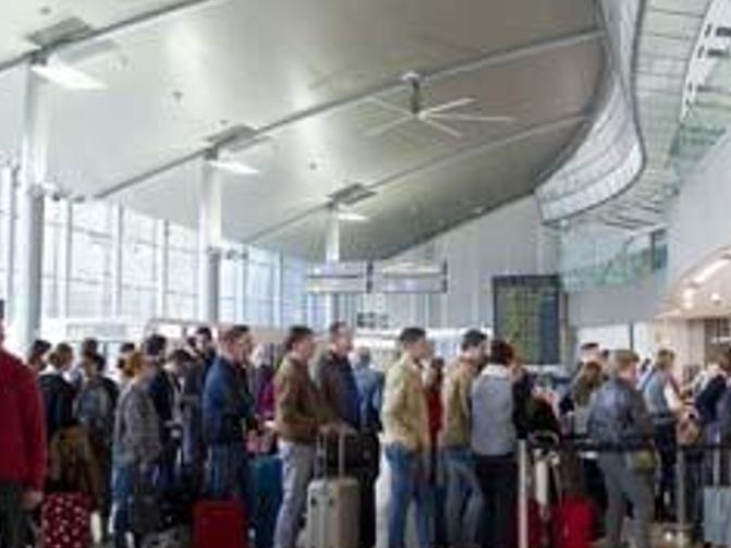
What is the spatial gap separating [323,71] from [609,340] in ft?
71.4

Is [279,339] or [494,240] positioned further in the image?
[494,240]

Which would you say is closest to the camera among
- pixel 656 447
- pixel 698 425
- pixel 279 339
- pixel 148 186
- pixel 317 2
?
pixel 656 447

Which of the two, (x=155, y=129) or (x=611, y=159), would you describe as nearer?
(x=155, y=129)

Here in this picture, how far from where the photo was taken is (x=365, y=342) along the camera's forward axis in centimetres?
2353

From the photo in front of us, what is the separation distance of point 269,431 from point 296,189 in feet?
60.5

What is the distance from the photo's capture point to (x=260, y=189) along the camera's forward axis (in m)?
27.2

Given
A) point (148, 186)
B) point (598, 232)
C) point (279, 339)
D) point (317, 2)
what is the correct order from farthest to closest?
1. point (598, 232)
2. point (148, 186)
3. point (279, 339)
4. point (317, 2)

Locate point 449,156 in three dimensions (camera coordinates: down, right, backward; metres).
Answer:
(-2.74, 1.96, -30.81)

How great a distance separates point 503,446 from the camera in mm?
8763

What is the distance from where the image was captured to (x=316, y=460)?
9.18m

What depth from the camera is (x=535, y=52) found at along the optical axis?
2224 cm

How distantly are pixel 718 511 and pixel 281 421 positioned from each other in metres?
3.52

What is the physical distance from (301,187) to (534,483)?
19.6 metres

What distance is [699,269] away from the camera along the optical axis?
66.7ft

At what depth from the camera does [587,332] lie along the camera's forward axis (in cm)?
4025

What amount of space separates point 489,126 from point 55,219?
31.9 feet

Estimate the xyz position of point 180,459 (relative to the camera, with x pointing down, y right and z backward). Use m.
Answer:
(1.36, -1.35, -9.77)

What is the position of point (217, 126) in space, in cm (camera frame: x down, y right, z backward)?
(-231, -233, -2101)

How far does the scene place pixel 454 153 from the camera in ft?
100

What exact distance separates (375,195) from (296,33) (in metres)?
15.1

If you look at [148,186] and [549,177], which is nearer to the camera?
[148,186]

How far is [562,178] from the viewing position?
38263 millimetres
